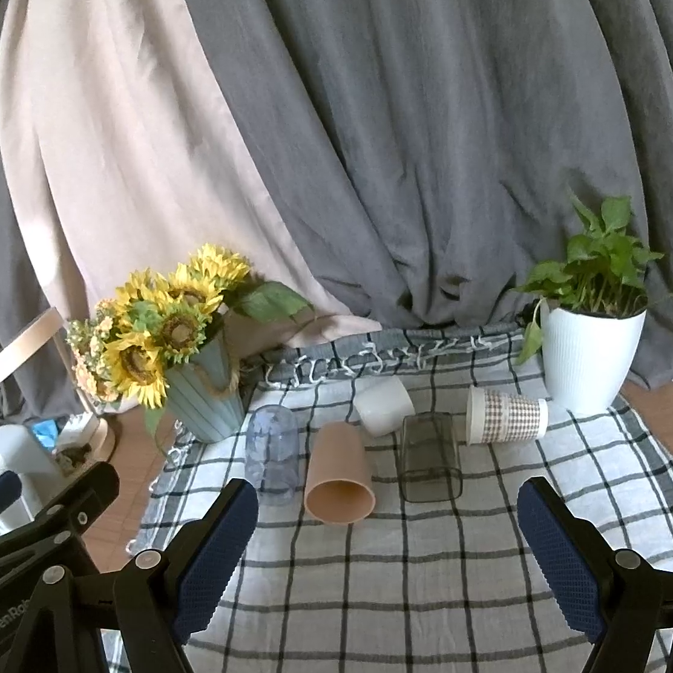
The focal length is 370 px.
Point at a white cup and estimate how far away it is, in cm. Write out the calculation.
Pixel: (382, 403)
Endpoints: (360, 417), (408, 395)
Span in the image = √((408 - 360)² + (417 - 395)²) = 53 px
Real span ≈ 6.5 cm
Depth = focal length · real span / span in the image = 370 · 6.5 / 53 = 45.4 cm
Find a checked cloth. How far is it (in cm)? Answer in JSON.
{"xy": [413, 627], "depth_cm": 28.0}
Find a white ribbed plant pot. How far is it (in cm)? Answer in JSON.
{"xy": [587, 351], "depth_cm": 38.1}
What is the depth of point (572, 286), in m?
0.373
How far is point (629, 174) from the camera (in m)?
0.337
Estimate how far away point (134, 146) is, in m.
0.386
